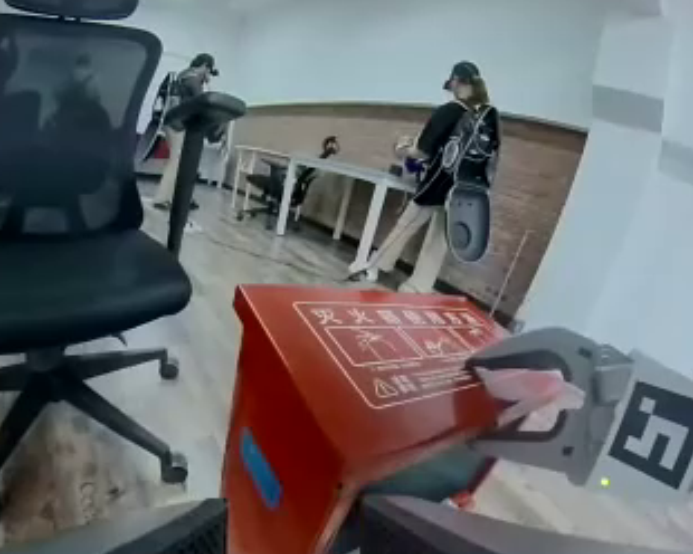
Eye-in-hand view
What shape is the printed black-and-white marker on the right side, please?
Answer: It looks square.
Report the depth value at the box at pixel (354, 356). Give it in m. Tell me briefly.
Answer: 0.25 metres or so.
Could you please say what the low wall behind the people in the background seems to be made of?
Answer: The low wall seems to be made of brick.
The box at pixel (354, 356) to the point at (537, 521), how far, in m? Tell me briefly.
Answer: Around 0.99 metres, point to point.
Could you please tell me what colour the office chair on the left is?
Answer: The office chair on the left is black.
